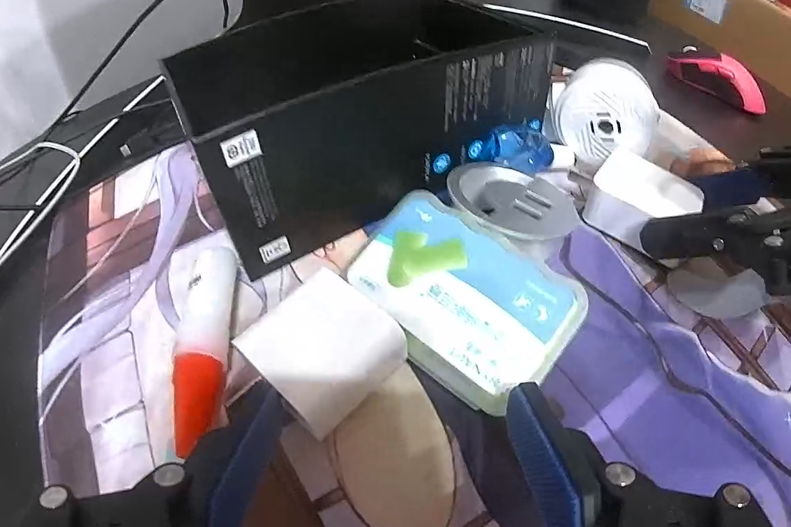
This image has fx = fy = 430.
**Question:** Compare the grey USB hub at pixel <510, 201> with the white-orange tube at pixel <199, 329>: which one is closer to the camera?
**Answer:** the white-orange tube

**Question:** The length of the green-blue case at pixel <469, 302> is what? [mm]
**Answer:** 78 millimetres

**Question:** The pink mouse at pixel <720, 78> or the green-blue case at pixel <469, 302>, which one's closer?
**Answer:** the green-blue case

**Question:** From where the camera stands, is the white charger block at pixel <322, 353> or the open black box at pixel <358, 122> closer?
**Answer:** the white charger block

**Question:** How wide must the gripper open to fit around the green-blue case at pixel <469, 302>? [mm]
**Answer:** 54 millimetres

